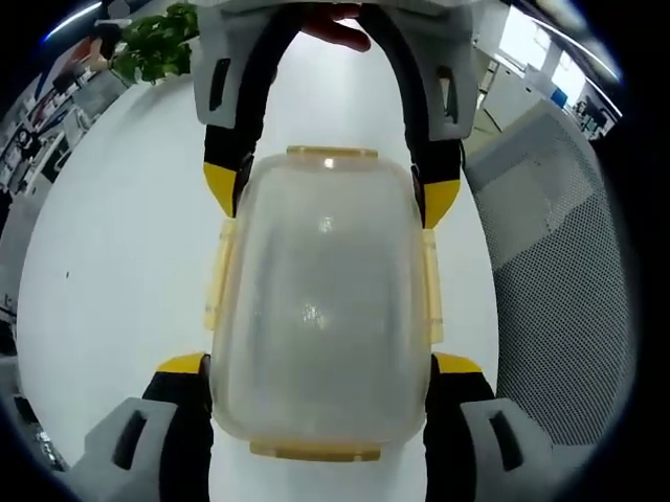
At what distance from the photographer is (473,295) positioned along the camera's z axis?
0.173 m

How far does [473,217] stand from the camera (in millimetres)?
207

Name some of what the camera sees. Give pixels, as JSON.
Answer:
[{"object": "green potted plant", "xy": [157, 43]}, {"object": "grey mesh chair", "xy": [566, 283]}, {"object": "clear plastic food container", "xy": [319, 298]}]

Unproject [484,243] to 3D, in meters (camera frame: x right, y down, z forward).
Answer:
(0.166, -0.011, 0.194)

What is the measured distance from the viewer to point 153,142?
27.2 cm

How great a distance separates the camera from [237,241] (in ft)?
0.413

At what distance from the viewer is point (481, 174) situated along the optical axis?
0.230 metres

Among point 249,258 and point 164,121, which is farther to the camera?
point 164,121

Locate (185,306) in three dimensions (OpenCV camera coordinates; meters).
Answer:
(-0.131, 0.049, 0.169)

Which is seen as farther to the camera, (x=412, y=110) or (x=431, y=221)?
(x=431, y=221)

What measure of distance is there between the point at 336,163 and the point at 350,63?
1.405 ft

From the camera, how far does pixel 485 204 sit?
0.231 meters

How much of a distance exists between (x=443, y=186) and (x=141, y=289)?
0.281 metres

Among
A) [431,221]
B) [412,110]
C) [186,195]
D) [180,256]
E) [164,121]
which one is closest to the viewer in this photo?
[412,110]

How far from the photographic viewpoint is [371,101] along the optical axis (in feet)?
0.943

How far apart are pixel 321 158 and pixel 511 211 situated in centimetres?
22.9

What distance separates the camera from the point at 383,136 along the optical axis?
251mm

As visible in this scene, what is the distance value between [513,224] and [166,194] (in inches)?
16.81
